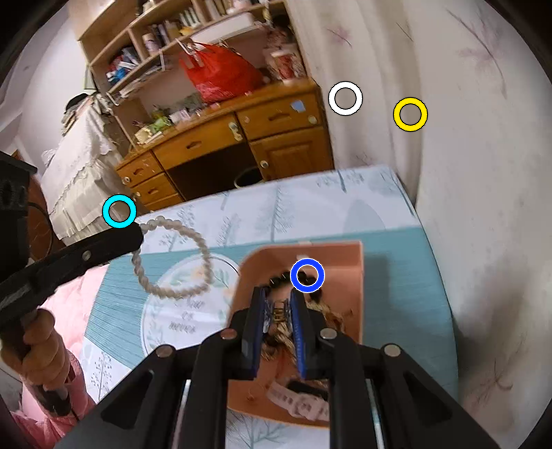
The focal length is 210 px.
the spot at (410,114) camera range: 246 mm.
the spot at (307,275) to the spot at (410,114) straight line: 301 mm.
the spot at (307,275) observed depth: 246 mm.
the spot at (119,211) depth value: 1106 mm.
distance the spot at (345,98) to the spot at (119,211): 1404 mm.
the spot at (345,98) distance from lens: 416 mm.
